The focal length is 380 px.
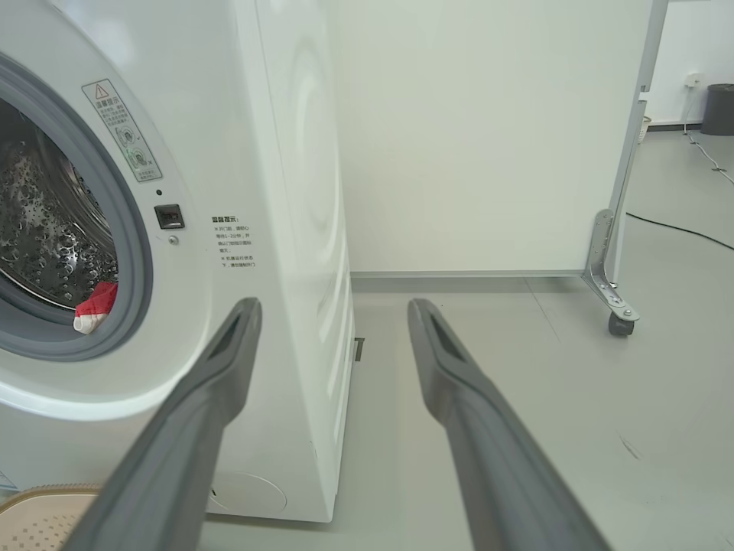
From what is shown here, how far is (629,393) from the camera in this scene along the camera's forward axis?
730 mm

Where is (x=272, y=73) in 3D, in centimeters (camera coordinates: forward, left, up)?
(27.1, 7.0, 15.0)

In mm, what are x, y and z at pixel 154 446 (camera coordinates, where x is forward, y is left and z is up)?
(57, 35, -28)

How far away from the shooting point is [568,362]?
0.807m

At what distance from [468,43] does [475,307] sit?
58.7 cm

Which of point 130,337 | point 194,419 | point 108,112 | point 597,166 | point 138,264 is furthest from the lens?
point 597,166

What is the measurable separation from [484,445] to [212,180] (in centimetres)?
25.5

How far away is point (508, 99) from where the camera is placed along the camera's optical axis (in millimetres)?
779

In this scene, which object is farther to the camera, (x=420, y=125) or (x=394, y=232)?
(x=394, y=232)

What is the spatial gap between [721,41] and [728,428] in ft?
9.641

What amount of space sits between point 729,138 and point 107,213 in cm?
324.4

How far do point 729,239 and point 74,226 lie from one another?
179.3 cm

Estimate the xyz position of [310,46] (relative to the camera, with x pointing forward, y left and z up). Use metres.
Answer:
(0.399, 0.061, 0.250)

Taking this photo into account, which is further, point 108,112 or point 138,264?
point 138,264

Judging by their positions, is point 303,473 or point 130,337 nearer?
point 130,337

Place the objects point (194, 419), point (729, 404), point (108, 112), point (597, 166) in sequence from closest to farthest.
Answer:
point (194, 419), point (108, 112), point (729, 404), point (597, 166)

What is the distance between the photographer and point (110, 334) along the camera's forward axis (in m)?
0.355

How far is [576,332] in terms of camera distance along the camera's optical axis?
0.887m

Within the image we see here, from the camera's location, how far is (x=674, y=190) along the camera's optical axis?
65.50 inches

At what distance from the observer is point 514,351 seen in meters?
0.841

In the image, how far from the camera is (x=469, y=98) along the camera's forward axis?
77.9 cm

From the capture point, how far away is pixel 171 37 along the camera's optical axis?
0.217 meters

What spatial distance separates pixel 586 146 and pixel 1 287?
3.396 ft
